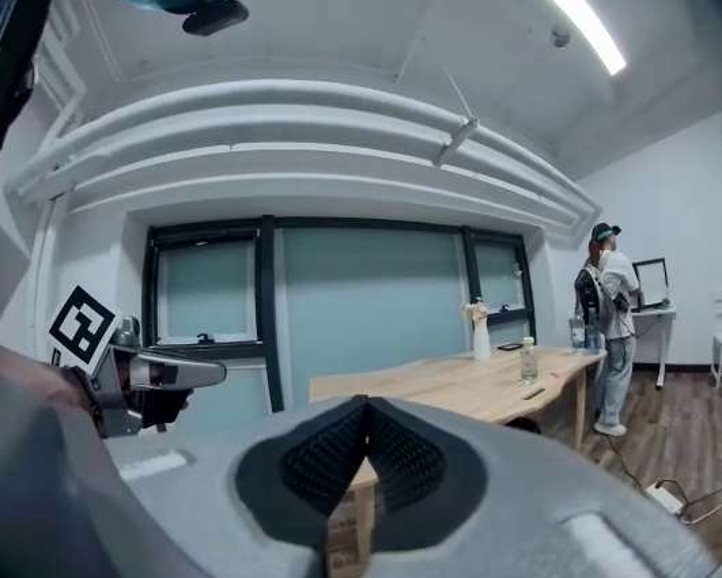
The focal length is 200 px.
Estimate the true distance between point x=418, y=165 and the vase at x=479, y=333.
1.24 m
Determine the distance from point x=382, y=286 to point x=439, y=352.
0.78 m
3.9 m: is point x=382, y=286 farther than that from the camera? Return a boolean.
false
